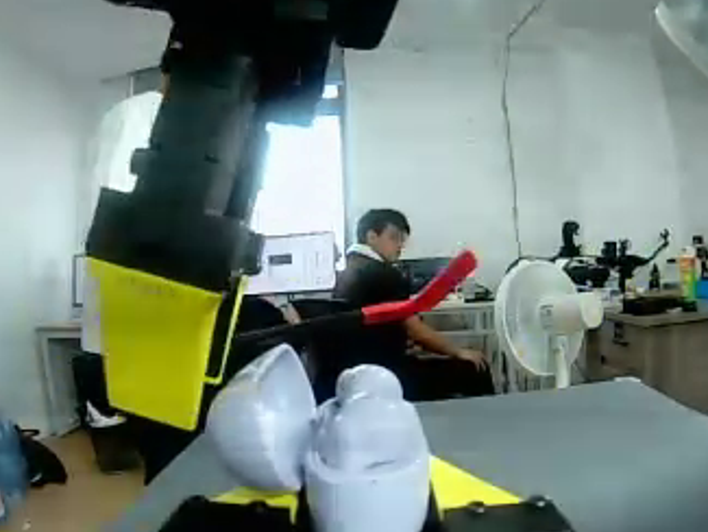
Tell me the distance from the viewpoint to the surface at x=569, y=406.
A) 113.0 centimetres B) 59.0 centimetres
B

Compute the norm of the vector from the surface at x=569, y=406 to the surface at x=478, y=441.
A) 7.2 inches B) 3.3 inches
A

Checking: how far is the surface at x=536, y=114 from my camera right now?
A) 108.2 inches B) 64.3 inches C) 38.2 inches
A

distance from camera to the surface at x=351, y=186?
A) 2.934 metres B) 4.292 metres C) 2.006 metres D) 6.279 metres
A

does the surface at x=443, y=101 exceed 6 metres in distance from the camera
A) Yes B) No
B

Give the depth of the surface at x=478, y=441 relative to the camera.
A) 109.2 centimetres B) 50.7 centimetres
B

